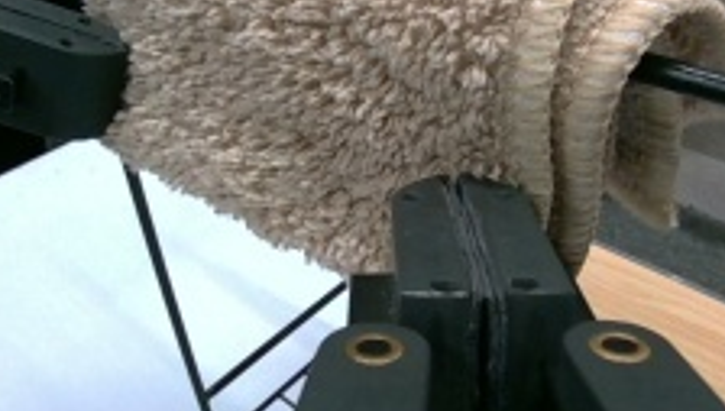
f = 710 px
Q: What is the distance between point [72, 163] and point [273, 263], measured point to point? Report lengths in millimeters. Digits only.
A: 220
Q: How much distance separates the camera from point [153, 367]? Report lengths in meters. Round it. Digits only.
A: 0.40
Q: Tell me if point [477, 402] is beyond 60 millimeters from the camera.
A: Yes
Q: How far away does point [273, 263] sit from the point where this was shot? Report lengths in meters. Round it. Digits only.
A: 0.46
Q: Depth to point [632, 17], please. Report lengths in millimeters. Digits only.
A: 92
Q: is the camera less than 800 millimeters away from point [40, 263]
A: Yes
